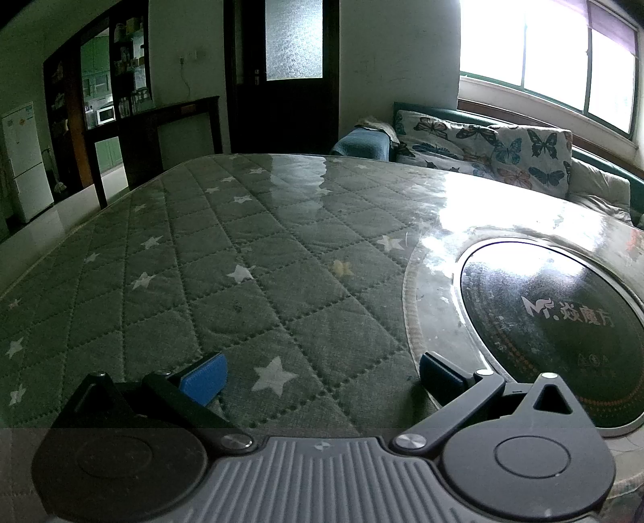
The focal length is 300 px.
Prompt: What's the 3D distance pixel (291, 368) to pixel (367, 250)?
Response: 12.9 centimetres

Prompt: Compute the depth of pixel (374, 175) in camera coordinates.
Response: 41.2 centimetres

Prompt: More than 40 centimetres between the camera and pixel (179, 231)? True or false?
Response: False

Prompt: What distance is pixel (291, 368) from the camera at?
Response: 15.4 centimetres

